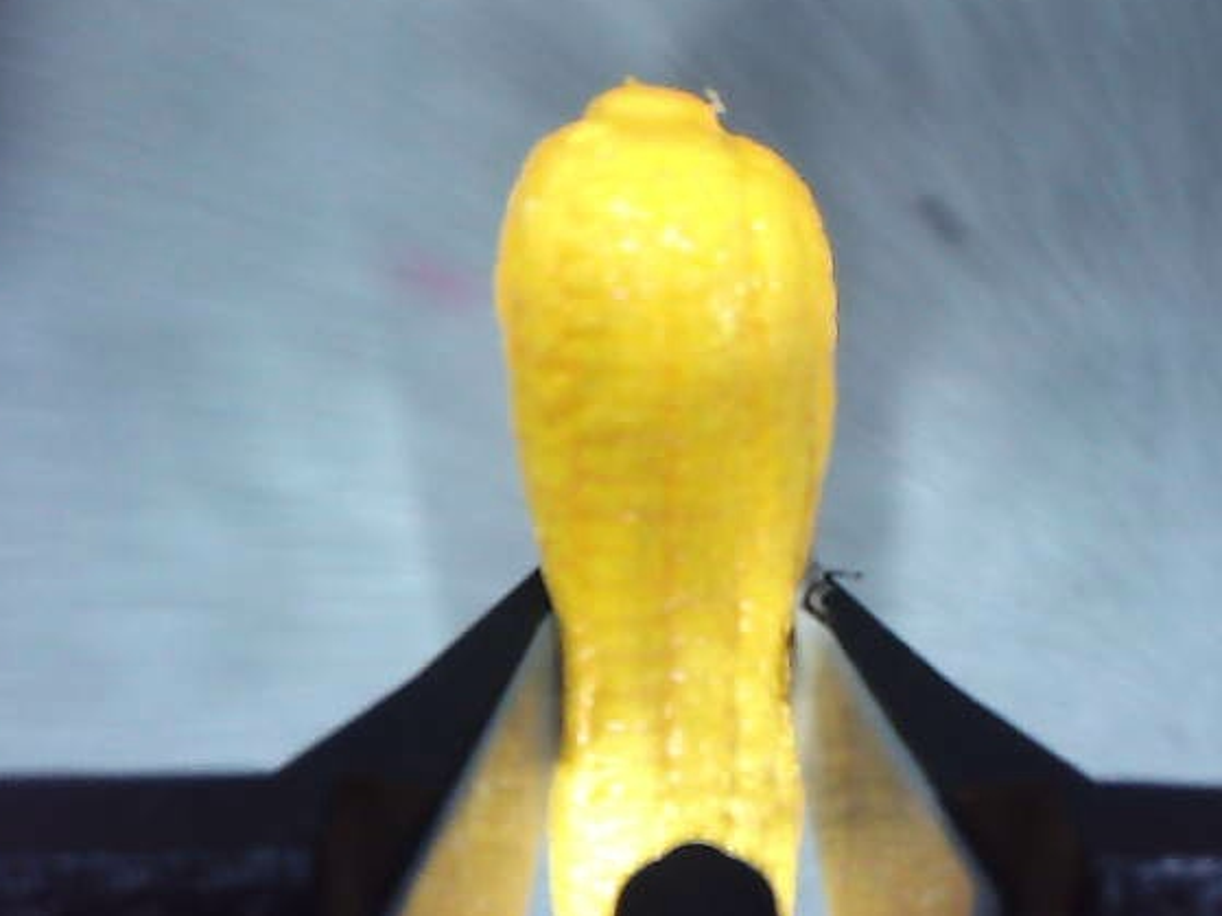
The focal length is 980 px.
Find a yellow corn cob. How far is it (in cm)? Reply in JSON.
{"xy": [661, 278], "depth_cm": 10.9}
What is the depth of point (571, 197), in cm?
11.1
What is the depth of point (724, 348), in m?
0.111
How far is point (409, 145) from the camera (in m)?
0.193
